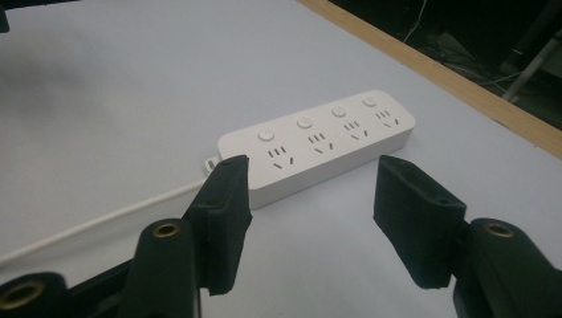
**Question:** Any idea how far the surface at x=199, y=32 is from the strip seen at x=318, y=149? Not visible? Then just say "N/A".
**Answer:** approximately 11.9 inches

**Question:** what depth is the surface at x=540, y=154 at
**Answer:** approximately 13.1 inches

**Question:** How far apart, point to point, are the surface at x=514, y=147 and the surface at x=137, y=176?
**Answer:** approximately 16.3 inches

